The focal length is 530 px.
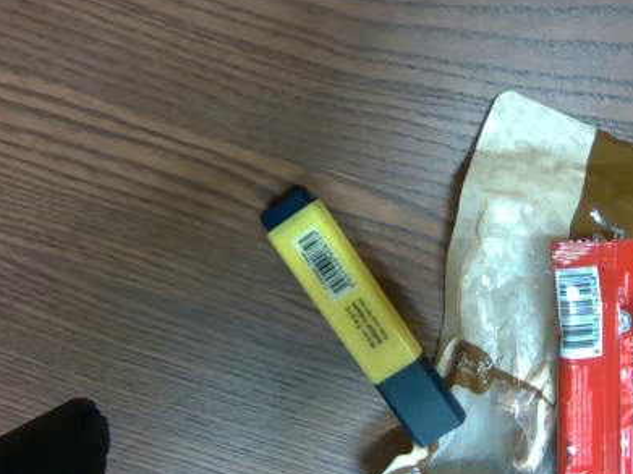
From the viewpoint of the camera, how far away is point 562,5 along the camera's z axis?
0.637ft

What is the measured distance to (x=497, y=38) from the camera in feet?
0.65

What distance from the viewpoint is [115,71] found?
219mm

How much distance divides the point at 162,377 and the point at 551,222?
0.584 ft

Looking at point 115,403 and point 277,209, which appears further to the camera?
point 115,403

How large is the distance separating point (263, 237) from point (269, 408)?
0.258ft

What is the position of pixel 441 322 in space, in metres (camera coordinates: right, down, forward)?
(0.054, 0.037, 0.223)

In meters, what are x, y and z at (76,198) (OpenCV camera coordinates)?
(-0.097, -0.016, 0.230)

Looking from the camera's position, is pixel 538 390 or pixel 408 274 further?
pixel 408 274

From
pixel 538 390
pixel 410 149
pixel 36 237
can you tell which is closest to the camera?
pixel 538 390

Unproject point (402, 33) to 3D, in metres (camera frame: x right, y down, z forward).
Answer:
(0.034, -0.080, 0.203)

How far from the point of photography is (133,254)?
0.23m

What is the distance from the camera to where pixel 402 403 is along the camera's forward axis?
209mm

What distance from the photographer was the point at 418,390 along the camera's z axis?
0.21 metres

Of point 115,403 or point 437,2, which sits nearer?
point 437,2

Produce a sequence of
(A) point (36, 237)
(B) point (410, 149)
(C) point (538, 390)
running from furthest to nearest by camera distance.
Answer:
1. (A) point (36, 237)
2. (B) point (410, 149)
3. (C) point (538, 390)

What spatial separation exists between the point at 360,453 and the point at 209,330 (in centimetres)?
8.8

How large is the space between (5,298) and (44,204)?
4.6 cm

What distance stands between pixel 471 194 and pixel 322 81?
74 millimetres

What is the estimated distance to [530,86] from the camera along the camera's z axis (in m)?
0.20

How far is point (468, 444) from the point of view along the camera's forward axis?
0.693ft

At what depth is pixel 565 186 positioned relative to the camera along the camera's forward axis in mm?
191

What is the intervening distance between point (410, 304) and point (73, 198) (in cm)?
14.6
